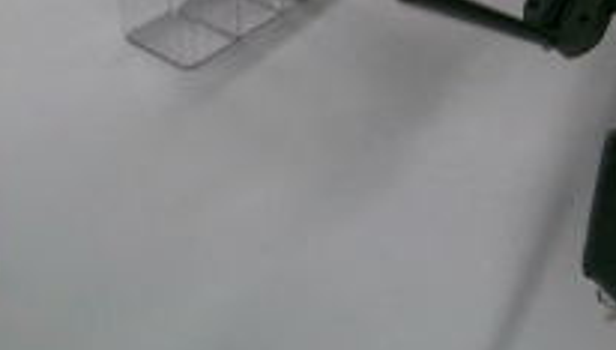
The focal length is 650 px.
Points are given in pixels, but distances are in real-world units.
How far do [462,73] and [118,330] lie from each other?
0.755 feet

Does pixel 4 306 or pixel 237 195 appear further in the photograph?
pixel 237 195

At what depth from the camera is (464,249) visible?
0.274m

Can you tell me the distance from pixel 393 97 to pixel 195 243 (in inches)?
5.49

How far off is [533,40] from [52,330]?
198 mm

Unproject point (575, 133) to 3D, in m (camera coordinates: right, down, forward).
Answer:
(0.128, -0.021, 0.334)

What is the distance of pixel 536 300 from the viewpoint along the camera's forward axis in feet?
0.850

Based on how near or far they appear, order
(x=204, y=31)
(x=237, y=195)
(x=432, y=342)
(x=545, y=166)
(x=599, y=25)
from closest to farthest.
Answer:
(x=599, y=25) → (x=432, y=342) → (x=237, y=195) → (x=545, y=166) → (x=204, y=31)

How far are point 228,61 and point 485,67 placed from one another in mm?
143

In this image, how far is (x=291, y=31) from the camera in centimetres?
39.0

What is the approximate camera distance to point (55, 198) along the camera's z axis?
27.9 cm

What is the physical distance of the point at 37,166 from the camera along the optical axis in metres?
0.292

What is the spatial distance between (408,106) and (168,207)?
137 millimetres

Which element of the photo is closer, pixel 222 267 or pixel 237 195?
pixel 222 267

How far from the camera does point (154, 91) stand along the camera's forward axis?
0.339 m

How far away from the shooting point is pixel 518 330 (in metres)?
0.249

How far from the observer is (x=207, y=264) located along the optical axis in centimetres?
25.9

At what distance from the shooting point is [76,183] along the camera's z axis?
0.940ft

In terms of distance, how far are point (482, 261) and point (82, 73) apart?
0.227m

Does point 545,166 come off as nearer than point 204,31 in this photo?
Yes

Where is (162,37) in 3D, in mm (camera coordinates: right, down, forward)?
(-81, -77, 350)

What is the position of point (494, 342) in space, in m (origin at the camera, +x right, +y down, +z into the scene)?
(0.064, 0.058, 0.244)

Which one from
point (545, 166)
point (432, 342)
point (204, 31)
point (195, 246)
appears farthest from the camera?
point (204, 31)
